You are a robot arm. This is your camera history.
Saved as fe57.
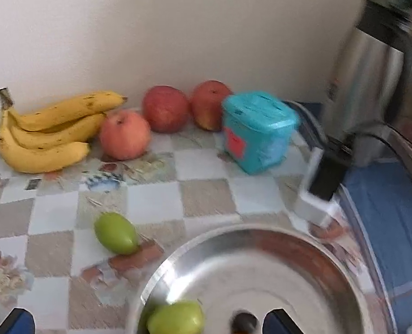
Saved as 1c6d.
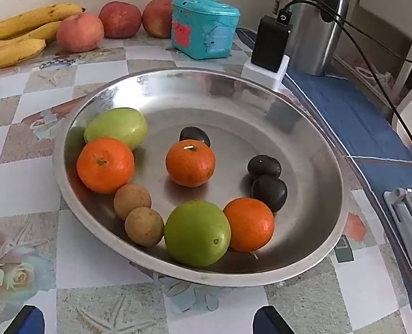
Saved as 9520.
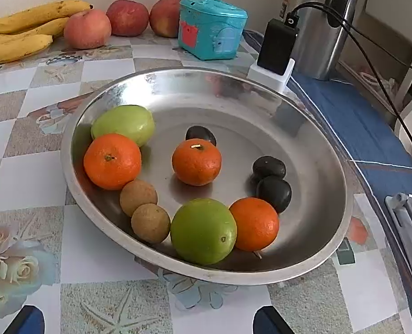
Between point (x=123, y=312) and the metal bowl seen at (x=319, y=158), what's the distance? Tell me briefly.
Looks like 216mm.
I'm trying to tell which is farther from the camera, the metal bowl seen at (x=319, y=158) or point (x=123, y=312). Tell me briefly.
The metal bowl seen at (x=319, y=158) sits farther back.
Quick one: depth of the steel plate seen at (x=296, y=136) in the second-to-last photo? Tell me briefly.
Approximately 270mm.
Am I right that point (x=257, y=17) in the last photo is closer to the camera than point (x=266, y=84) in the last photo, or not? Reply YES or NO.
NO
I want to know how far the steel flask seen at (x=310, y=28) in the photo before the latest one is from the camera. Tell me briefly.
Roughly 422mm from the viewpoint.
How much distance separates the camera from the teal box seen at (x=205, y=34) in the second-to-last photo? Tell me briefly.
Its depth is about 363mm.
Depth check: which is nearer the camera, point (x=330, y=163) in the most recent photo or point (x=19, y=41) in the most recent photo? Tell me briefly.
Point (x=330, y=163) in the most recent photo.
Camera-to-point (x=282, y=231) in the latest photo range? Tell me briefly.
Depth: 204mm.
